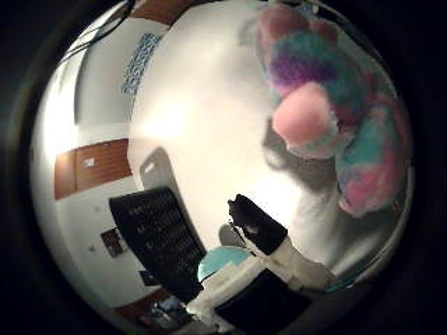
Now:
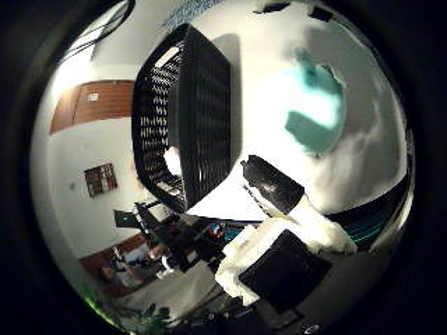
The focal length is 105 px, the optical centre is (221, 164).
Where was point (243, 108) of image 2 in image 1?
[201, 240]
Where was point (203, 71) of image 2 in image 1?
[154, 249]
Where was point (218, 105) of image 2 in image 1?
[179, 252]
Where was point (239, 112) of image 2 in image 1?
[200, 241]
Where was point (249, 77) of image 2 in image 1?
[194, 216]
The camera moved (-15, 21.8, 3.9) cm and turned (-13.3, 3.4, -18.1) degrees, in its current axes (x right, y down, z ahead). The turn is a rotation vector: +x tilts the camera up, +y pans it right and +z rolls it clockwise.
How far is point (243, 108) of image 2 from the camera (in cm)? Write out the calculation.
Same point in image 1: (201, 240)
Lens distortion: too large to triangulate
Depth ≈ 19.9 cm
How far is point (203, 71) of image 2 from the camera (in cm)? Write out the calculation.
Same point in image 1: (154, 249)
Lens distortion: too large to triangulate
Depth ≈ 12.2 cm
